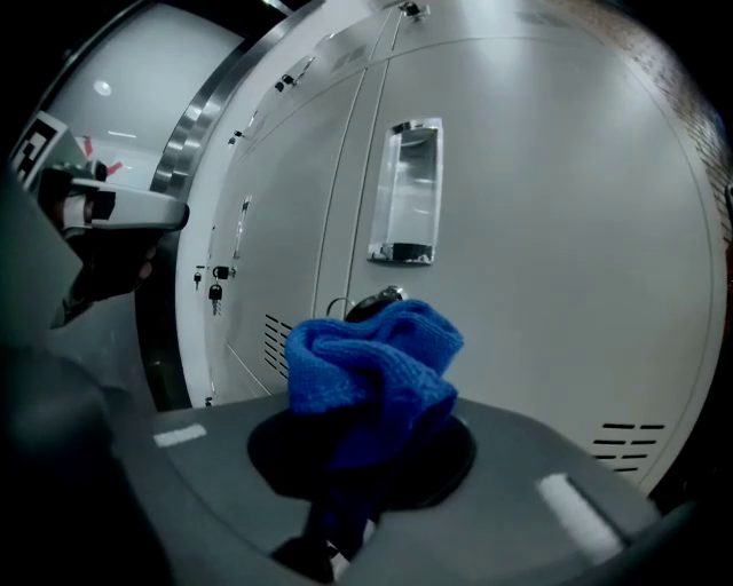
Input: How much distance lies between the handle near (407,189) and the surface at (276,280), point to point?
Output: approximately 15.2cm
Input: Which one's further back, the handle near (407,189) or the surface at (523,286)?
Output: the handle near (407,189)
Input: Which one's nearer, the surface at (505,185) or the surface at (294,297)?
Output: the surface at (505,185)
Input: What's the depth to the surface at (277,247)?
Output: approximately 17.5cm
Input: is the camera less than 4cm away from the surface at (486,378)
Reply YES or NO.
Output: NO
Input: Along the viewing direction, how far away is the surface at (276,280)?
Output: approximately 17.3cm
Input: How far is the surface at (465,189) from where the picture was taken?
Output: approximately 8.0cm
